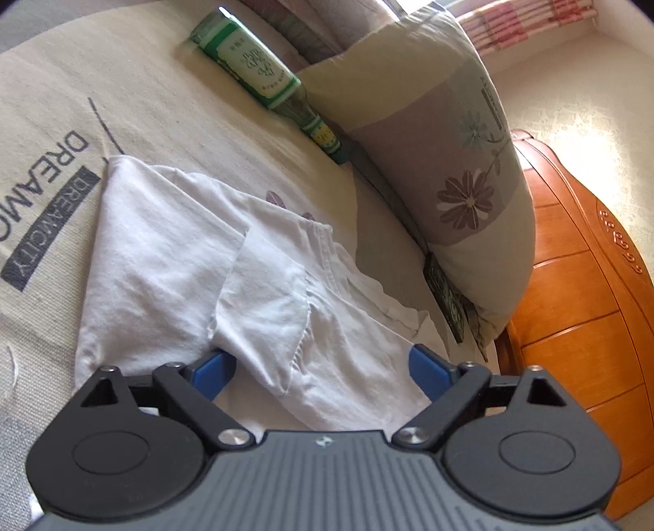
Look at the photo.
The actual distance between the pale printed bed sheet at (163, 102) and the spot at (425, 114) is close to 32cm.
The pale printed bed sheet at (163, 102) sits 17cm from the camera.
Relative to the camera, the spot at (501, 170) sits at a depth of 42cm.
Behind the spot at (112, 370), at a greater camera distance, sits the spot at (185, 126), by 10cm.
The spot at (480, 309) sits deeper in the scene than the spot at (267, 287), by 41cm.
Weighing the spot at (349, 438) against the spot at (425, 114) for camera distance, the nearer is the spot at (349, 438).
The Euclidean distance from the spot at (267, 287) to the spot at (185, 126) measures 13cm.
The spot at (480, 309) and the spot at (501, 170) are 29cm apart.
